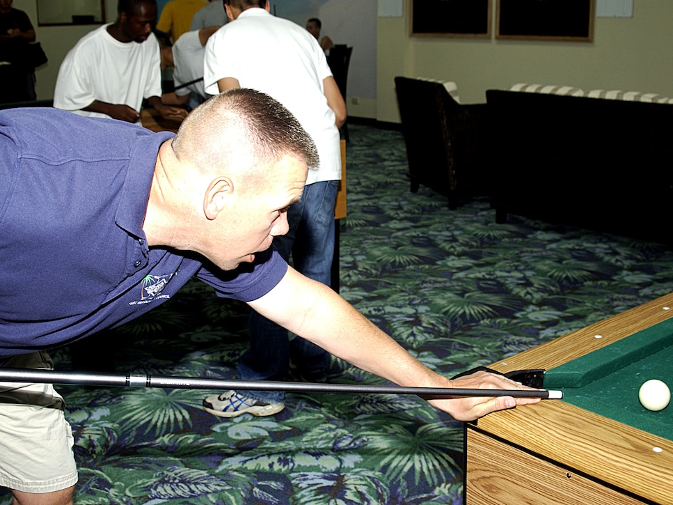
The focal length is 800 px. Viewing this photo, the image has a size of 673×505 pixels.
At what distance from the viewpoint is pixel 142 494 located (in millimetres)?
2503

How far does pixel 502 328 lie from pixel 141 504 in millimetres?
2049

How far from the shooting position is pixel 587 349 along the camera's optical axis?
5.83ft

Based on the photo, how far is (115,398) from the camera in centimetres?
319

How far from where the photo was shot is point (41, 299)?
1.30 m

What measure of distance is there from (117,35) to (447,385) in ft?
9.64

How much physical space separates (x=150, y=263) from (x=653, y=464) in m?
0.95

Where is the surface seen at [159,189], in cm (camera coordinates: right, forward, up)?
(-31, 137, 11)

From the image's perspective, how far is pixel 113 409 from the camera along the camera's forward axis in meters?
3.08

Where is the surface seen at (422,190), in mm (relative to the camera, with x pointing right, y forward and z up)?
(769, 7181, 556)

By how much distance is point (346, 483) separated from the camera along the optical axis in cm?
258

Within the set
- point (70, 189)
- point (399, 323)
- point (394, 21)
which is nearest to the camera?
point (70, 189)

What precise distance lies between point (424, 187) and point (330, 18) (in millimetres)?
4652

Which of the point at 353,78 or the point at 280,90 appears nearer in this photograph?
the point at 280,90

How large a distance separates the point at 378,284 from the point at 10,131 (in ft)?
11.3

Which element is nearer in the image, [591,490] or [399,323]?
[591,490]

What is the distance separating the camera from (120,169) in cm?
130

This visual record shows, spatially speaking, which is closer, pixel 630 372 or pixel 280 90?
pixel 630 372

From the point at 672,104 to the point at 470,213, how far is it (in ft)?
6.22

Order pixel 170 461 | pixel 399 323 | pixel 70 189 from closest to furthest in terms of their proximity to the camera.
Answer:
pixel 70 189 → pixel 170 461 → pixel 399 323

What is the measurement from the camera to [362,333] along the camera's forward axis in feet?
5.63

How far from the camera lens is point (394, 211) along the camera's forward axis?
6373mm

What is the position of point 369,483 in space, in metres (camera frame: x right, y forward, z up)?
(0.11, 2.58, -0.74)
